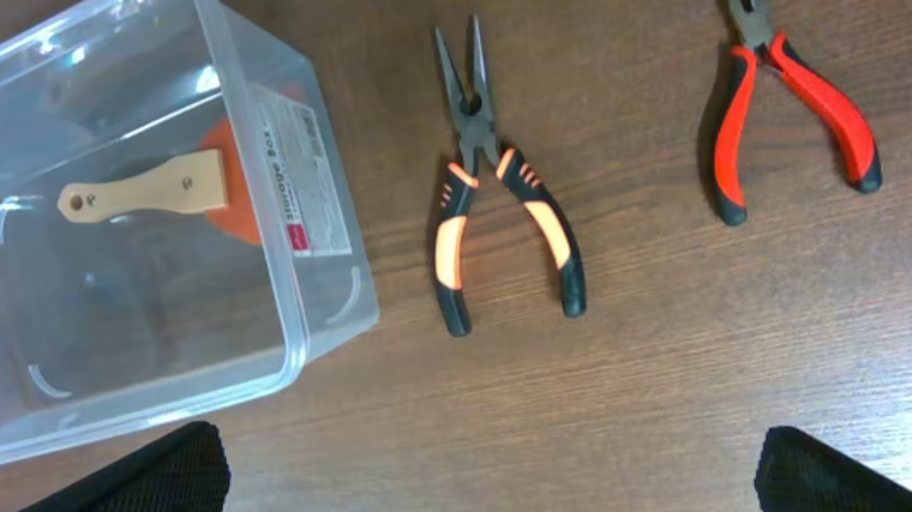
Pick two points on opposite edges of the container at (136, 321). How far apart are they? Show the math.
Physical size ≈ 18.9 cm
Opposite edges: (68, 10), (170, 420)
Size in pixels = √((170 - 68)² + (420 - 10)²) = 422 px
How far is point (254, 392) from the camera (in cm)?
22.2
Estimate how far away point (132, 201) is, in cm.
35.1
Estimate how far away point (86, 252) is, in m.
0.375
